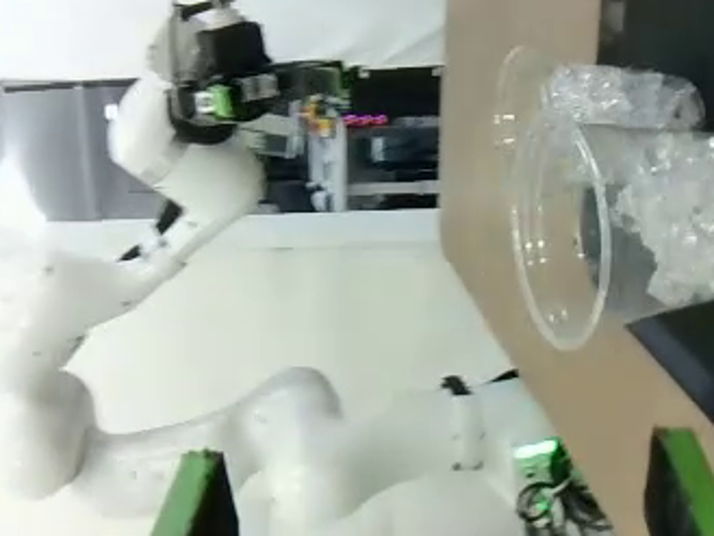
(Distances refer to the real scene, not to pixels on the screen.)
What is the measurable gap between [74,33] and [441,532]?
1962 mm

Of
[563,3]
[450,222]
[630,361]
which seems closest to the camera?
[630,361]

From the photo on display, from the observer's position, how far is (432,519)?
2.40 meters

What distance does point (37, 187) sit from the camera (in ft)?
15.94

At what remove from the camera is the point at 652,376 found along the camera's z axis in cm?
50.4

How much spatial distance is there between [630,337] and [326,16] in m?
1.95

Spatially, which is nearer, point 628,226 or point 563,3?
point 628,226

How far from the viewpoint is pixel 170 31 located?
0.70m

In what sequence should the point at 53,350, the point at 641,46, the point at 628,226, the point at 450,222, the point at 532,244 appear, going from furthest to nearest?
the point at 450,222 > the point at 53,350 > the point at 641,46 > the point at 532,244 > the point at 628,226

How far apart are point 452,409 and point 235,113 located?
1.477 ft

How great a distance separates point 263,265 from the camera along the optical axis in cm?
187.6

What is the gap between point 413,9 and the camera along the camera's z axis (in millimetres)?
2312

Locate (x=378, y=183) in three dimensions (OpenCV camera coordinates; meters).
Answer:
(0.087, -0.339, 3.093)

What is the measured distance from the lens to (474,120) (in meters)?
0.84

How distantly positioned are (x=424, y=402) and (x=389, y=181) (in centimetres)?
227.5

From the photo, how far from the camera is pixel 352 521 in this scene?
235.5 cm

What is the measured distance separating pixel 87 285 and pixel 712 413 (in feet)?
2.06

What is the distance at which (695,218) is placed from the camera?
0.27 metres

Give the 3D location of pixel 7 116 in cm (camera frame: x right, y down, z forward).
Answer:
(-212.2, -89.1, 429.4)

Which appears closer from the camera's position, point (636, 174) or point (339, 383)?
point (636, 174)

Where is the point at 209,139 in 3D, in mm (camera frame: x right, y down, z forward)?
(-154, -132, 786)

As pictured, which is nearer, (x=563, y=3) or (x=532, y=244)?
(x=532, y=244)

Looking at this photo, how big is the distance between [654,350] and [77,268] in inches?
23.13
